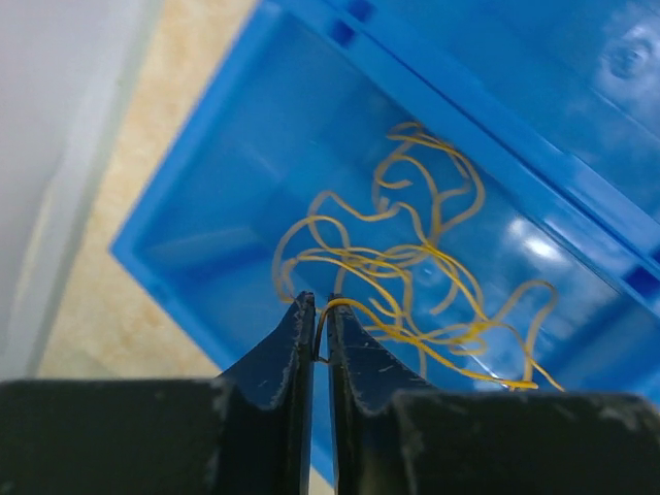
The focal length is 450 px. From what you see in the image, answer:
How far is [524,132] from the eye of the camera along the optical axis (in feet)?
0.493

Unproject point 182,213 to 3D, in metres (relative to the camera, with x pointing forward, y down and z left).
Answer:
(0.227, -0.017, 0.076)

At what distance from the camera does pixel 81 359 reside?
1.296 ft

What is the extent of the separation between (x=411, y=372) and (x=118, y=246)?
0.179 metres

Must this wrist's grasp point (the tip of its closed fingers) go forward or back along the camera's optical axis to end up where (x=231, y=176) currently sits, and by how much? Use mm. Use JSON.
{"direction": "forward", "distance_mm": 88}

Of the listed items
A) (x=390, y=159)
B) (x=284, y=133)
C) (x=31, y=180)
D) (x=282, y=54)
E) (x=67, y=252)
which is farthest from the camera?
(x=67, y=252)

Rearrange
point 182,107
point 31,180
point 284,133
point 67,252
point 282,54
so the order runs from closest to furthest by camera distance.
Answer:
point 282,54 < point 284,133 < point 182,107 < point 31,180 < point 67,252

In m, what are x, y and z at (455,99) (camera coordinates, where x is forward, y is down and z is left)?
(0.156, -0.052, -0.044)

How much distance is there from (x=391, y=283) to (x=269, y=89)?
140mm

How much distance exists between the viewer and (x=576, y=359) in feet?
0.830

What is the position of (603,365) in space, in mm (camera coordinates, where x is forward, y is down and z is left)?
(231, 61, -141)

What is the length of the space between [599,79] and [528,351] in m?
0.153

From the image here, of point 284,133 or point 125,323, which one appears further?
point 125,323

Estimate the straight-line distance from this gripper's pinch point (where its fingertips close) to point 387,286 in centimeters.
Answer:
14.0

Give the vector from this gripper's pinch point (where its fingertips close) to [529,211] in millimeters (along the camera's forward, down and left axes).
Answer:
(6, -32, -72)

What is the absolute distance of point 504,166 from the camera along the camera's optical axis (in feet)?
0.504

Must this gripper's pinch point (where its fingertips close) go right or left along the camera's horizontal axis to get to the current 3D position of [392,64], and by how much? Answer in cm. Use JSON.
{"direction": "right", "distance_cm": 2.6}

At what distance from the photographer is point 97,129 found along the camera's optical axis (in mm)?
355

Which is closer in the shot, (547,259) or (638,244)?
(638,244)

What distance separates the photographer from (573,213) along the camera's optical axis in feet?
0.489

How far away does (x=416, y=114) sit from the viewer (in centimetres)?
16.1

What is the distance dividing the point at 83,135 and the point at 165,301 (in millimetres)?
224

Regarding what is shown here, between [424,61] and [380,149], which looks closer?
[424,61]

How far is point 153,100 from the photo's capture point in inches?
12.96

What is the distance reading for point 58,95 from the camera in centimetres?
32.8

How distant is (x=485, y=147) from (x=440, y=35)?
0.426 ft

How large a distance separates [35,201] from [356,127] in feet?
0.917
